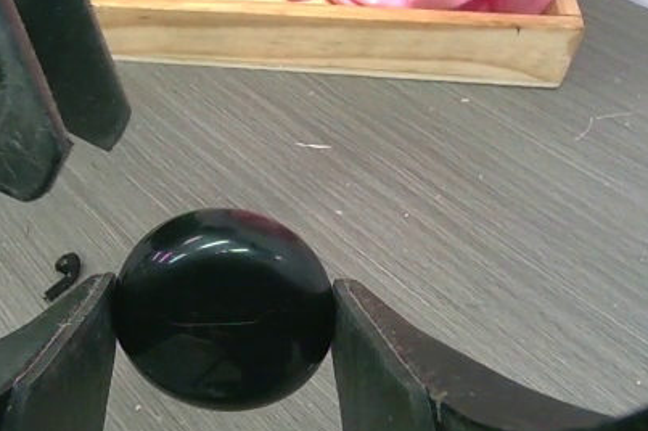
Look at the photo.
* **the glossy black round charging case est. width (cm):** 5
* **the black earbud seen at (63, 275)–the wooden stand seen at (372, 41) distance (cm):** 27
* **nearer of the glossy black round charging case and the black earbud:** glossy black round charging case
